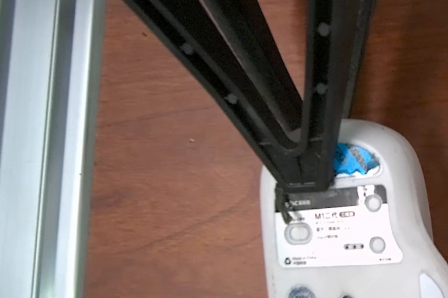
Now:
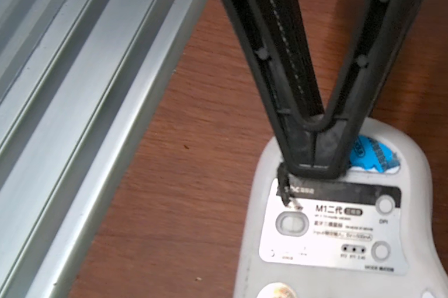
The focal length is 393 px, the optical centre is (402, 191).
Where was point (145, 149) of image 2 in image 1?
[107, 46]
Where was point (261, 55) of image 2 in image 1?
moved
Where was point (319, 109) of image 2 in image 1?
moved
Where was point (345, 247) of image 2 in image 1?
moved
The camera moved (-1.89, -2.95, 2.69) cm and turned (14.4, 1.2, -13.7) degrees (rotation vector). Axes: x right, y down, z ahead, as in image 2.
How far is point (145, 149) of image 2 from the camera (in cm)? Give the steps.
Match in image 1: (107, 46)
Lens distortion: small, but non-square pixels can throw off triangulation
Depth by eye ≈ 16.1 cm
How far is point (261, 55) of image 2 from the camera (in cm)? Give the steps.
Match in image 1: it moved, so can't triangulate
Depth by eye ≈ 10.1 cm
